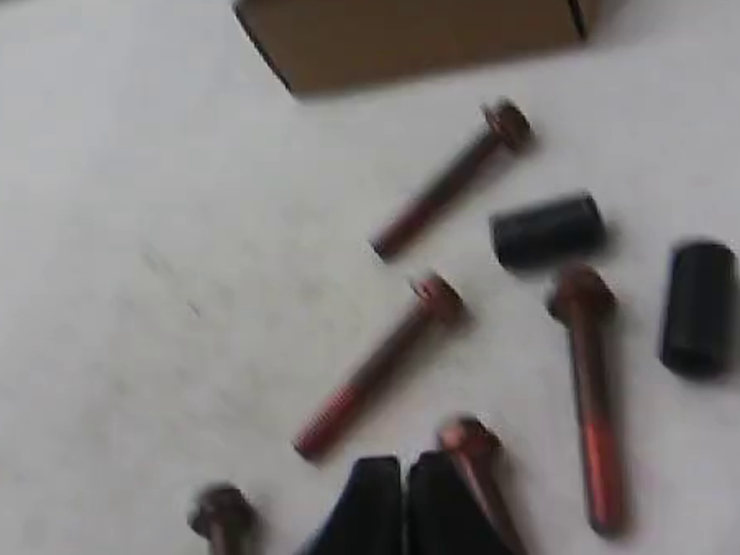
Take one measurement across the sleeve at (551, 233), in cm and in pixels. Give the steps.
Real span ≈ 3.4 cm
Edge pixels: (493, 249), (602, 220)
Span in the image = √((602 − 493)² + (249 − 220)²) = 113 px
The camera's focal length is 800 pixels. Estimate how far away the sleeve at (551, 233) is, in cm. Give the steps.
Depth = focal length × real span / span in the image = 800 × 3.4 / 113 = 24.1 cm
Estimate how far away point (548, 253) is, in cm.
24.7
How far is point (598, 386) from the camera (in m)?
0.216
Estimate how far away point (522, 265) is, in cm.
25.0
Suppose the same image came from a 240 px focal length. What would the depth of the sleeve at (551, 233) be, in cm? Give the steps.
Depth = focal length × real span / span in the image = 240 × 3.4 / 113 = 7.2 cm
